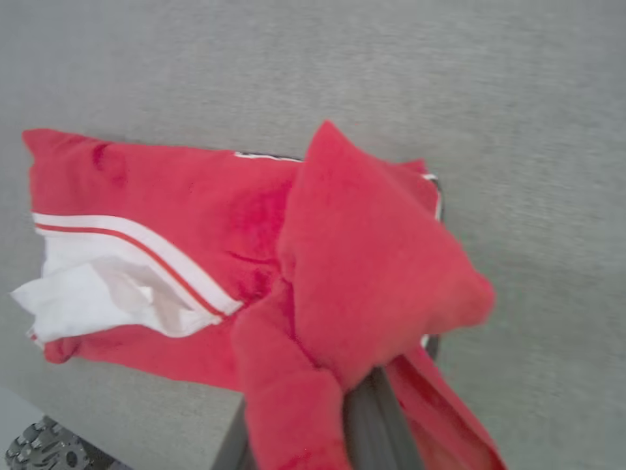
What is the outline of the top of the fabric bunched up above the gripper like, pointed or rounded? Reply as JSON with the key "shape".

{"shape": "pointed"}

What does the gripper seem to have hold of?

Red fabric

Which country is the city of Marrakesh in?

Morocco

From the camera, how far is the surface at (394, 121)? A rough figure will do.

Its depth is about 0.18 m.

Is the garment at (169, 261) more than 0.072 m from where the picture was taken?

Yep

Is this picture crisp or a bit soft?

The picture is a bit soft and slightly blurry.

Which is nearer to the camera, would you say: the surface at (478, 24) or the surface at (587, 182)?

Should be the surface at (587, 182).

